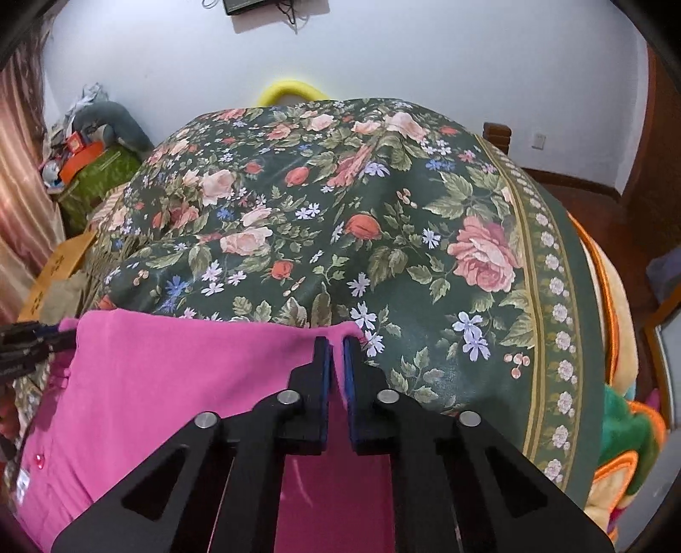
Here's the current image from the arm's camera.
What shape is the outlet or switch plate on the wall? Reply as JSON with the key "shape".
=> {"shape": "rectangular"}
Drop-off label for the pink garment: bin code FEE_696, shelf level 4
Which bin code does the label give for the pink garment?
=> FEE_696
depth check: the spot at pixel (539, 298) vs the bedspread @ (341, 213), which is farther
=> the bedspread @ (341, 213)
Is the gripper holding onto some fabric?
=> Yes, the gripper's jaws are pinching the edge of a piece of fabric.
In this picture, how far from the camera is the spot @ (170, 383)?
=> approx. 11.8 cm
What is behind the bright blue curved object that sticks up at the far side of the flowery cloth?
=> The curved object is yellow, not blue, and behind it is a pale wall.
